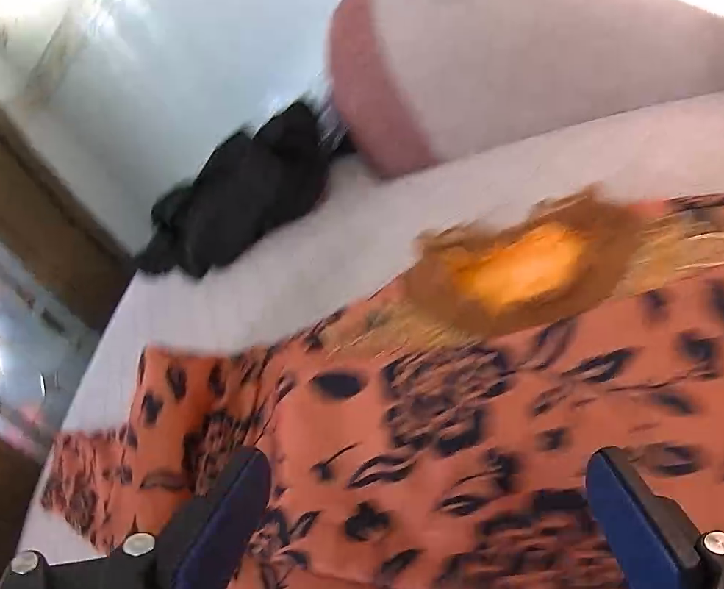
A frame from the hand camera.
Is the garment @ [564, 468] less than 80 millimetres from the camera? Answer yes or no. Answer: no
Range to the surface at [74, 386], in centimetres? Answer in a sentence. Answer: The surface at [74, 386] is at a depth of 93.6 centimetres.
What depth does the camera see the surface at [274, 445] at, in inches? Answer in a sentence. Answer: The surface at [274, 445] appears at a camera distance of 10.5 inches.
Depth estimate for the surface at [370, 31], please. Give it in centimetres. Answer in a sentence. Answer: Measured from the camera, the surface at [370, 31] is 42.0 centimetres away.
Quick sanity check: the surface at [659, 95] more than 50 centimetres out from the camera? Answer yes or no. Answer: no
